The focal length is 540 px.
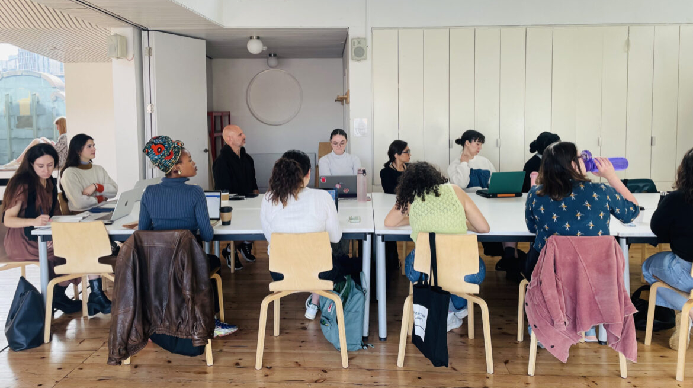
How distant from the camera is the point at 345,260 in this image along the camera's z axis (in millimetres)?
3543

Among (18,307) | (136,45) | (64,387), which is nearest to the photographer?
(64,387)

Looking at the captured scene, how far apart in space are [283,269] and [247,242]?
2592mm

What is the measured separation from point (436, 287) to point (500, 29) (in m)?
4.46

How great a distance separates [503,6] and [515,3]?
14 cm

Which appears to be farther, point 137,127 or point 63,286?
point 137,127

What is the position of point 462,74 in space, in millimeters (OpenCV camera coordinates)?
(1382, -1421, 6438)

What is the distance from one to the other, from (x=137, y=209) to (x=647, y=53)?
19.2 feet

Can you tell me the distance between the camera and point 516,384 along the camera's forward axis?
2803mm

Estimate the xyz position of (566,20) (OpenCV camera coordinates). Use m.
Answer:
(2.56, -2.02, 6.28)

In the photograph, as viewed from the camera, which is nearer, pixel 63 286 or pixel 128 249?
pixel 128 249

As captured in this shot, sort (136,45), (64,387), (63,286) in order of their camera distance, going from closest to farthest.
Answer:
(64,387) < (63,286) < (136,45)

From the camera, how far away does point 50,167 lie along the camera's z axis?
3.78m

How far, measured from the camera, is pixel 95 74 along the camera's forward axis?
938 cm

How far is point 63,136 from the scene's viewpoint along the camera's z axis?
330 inches

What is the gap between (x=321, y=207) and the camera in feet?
10.3

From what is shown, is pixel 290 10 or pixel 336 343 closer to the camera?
pixel 336 343

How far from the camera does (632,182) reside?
16.9 ft

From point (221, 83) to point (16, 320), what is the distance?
6324 millimetres

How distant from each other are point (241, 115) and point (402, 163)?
16.3 feet

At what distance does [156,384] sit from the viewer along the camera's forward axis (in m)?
2.87

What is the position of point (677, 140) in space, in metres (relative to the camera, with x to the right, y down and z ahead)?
(3.98, -0.64, 6.48)

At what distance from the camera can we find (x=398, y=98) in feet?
21.3
